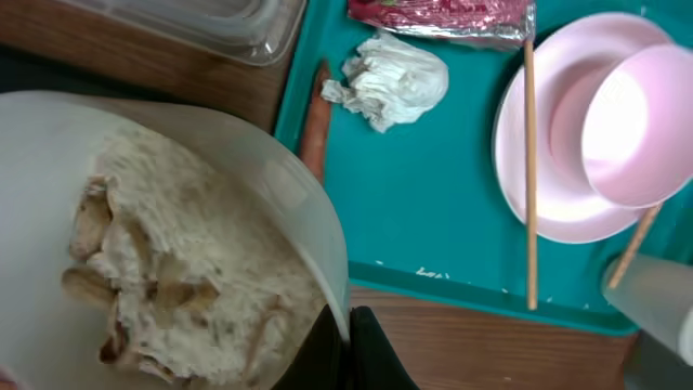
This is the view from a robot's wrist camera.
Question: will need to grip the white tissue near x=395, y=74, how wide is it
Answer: The white tissue near x=395, y=74: about 0.067 m.

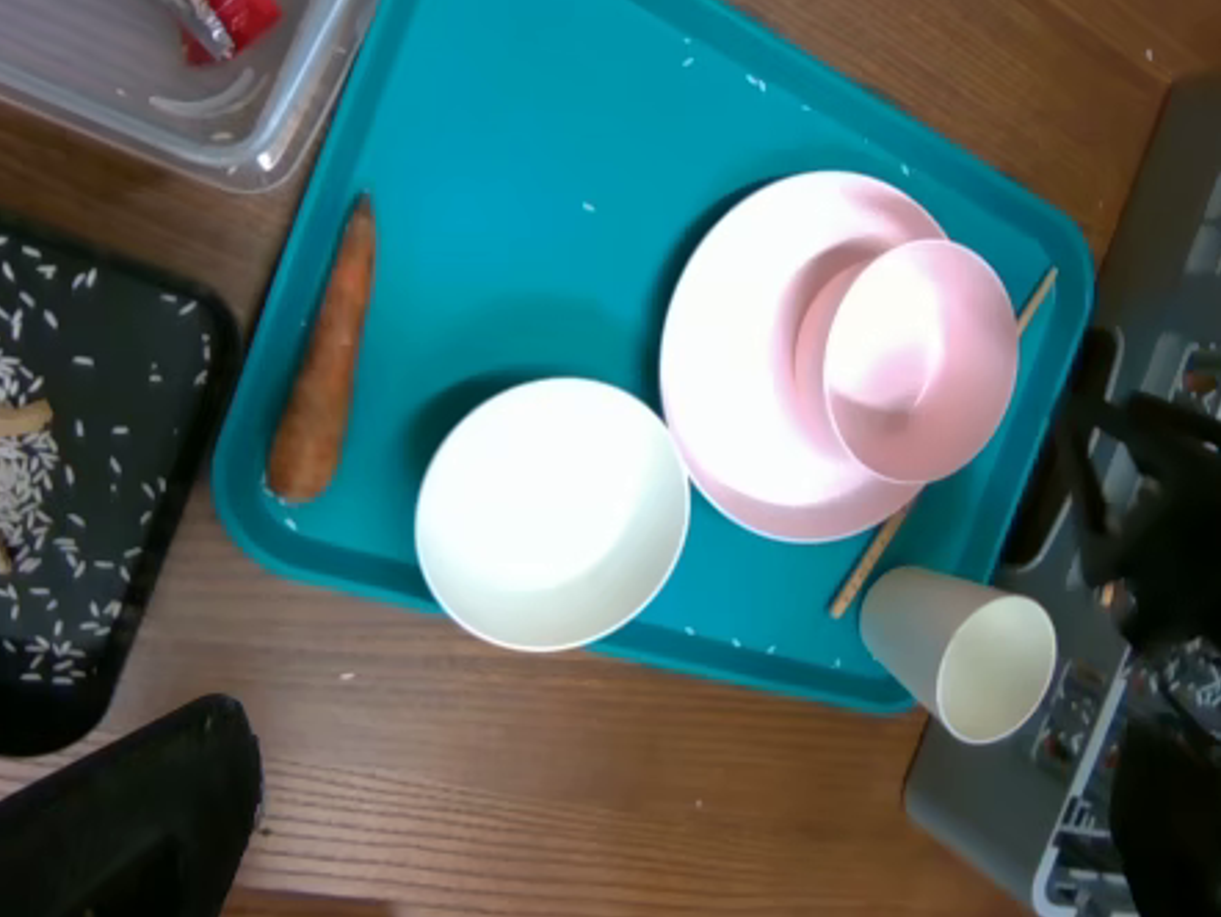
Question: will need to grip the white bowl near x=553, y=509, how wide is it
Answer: The white bowl near x=553, y=509: about 0.118 m.

